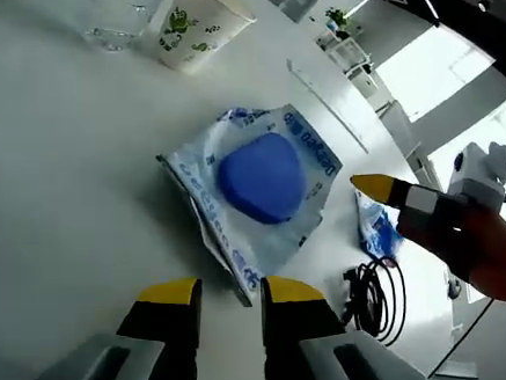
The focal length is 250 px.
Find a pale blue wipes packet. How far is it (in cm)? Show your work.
Position in the image: (259, 180)
Endpoints: (214, 122), (302, 243)
Apparent span = √((302 − 214)² + (243 − 122)²) = 150 px
Physical span ≈ 12.1 cm
Distance = focal length × physical span ÷ apparent span = 250 × 12.1 ÷ 150 = 20.2 cm
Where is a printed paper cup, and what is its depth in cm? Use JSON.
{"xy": [202, 21], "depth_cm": 16.6}
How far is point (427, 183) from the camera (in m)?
2.001
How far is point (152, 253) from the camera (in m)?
0.124
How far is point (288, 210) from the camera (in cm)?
20.0
